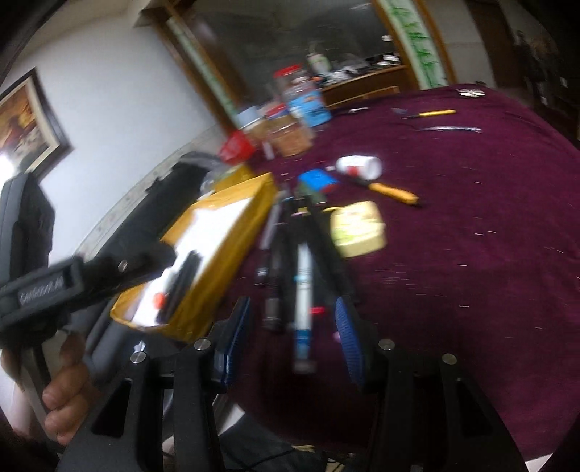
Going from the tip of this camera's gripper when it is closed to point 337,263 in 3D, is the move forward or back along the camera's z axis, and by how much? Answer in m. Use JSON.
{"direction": "forward", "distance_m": 0.048}

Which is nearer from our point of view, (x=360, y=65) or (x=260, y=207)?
(x=260, y=207)

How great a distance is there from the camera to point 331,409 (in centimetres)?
11.4

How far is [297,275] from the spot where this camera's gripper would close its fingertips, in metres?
0.07

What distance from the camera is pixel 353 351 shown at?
0.262 feet

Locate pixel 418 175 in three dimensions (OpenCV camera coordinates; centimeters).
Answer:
(16.4, -9.0, 24.4)

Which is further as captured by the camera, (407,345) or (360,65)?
(360,65)

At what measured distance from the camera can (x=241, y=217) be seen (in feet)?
0.97

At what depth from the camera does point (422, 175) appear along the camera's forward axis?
239 mm

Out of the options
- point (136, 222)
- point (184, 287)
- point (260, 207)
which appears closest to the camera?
point (184, 287)

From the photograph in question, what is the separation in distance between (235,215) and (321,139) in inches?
12.31

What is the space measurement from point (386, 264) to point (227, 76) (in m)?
1.80

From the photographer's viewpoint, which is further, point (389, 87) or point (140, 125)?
point (140, 125)

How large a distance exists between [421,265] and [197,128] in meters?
2.01

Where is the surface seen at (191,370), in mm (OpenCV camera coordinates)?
(-34, 42, 61)

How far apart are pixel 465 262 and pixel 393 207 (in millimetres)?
107

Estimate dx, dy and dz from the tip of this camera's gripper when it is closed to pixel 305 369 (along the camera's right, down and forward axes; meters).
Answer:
(0.008, 0.045, 0.001)

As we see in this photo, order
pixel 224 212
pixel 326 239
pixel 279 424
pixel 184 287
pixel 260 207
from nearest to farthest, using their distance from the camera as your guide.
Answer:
pixel 279 424 < pixel 326 239 < pixel 184 287 < pixel 260 207 < pixel 224 212

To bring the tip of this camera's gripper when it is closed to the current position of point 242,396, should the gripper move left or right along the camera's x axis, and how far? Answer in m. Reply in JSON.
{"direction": "left", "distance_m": 0.040}

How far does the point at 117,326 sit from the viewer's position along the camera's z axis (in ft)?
2.82

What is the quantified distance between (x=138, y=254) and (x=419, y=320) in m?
0.19

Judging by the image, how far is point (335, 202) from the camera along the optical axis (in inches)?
11.22

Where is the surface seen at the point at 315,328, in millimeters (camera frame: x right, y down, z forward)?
(19, 66, 168)

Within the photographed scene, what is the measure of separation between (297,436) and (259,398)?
4.4cm

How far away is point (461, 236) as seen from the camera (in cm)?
15.3

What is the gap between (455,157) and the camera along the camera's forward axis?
229mm

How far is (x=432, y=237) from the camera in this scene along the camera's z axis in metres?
0.17
